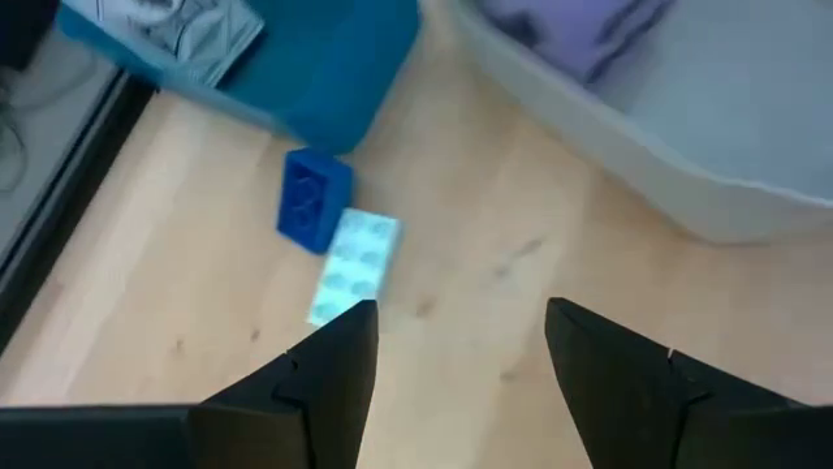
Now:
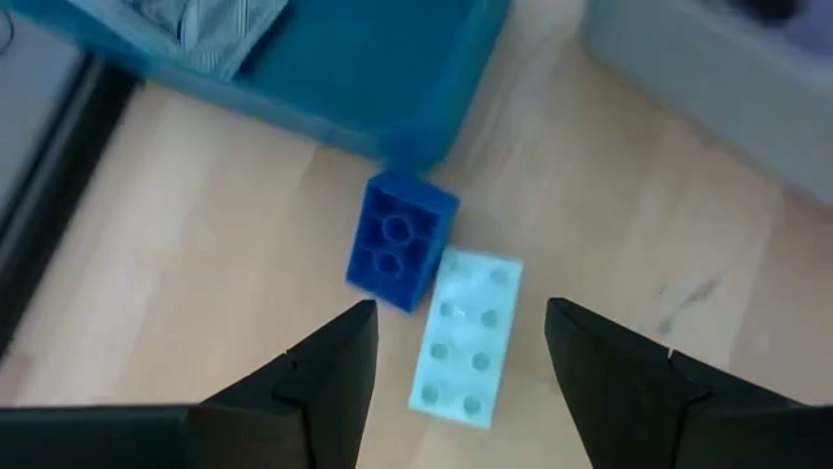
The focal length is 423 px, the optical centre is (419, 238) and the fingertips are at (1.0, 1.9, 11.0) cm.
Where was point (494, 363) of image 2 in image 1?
[367, 289]
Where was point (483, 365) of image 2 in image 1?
[358, 291]
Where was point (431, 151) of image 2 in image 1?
[346, 139]
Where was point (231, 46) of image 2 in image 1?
[216, 61]
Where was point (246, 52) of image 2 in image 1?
[228, 66]
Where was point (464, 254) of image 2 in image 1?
[354, 211]
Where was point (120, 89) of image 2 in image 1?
[142, 94]
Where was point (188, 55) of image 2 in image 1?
[182, 67]
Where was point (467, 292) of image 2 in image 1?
[353, 238]
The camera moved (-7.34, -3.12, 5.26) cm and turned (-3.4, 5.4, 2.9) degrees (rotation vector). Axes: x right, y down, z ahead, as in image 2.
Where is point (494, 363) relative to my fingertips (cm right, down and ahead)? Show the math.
Match in image 1: (367, 289)
Lens distortion: small
With the camera's turn undone = (367, 289) rotated by (3.4, -5.4, -2.9) degrees = (328, 268)
Parallax in x = 328 - 494 = -166 px
Pixels from centre = 328 - 419 = -91 px
Depth = (focal length * move right - pixels from centre * move ahead) / parallax = (423 * (-7.34) - (-91) * 5.26) / (-166) = (-3104.82 - (-478.66)) / (-166) = -2626.16 / (-166) = 15.8 cm
Right of the camera = (x - centre x) * depth / focal length = (494 - 419) * 15.8 / 423 = 2.8 cm
Down from the camera = (y - centre y) * depth / focal length = (363 - 238) * 15.8 / 423 = 4.7 cm
From the fingertips = (right, down, depth) - fingertips = (2.8, 4.7, 15.8) - (1.0, 1.9, 11.0) = (1.8, 2.8, 4.8) cm
Between the fingers? no
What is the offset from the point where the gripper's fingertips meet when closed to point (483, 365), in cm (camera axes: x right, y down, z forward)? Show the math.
Match in image 1: (358, 291)
Lens distortion: small
With the camera's turn undone = (358, 291) rotated by (3.4, -5.4, -2.9) degrees = (319, 270)
Parallax in x = 319 - 483 = -164 px
Pixels from centre = 319 - 419 = -100 px
Depth = (focal length * move right - pixels from centre * move ahead) / parallax = (423 * (-7.34) - (-100) * 5.26) / (-164) = (-3104.82 - (-526)) / (-164) = -2578.82 / (-164) = 15.7 cm
Right of the camera = (x - centre x) * depth / focal length = (483 - 419) * 15.7 / 423 = 2.4 cm
Down from the camera = (y - centre y) * depth / focal length = (365 - 238) * 15.7 / 423 = 4.7 cm
From the fingertips = (right, down, depth) - fingertips = (2.4, 4.7, 15.7) - (1.0, 1.9, 11.0) = (1.4, 2.8, 4.7) cm
Between the fingers? no
